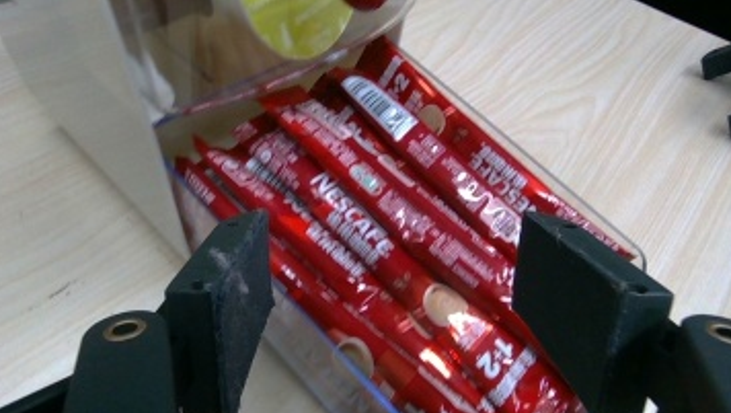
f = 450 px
sachets (x, y) - [403, 233]
less depth (point [473, 216] vs point [545, 66]) - point [473, 216]
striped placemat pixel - no striped placemat visible
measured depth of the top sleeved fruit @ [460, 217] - no top sleeved fruit in view
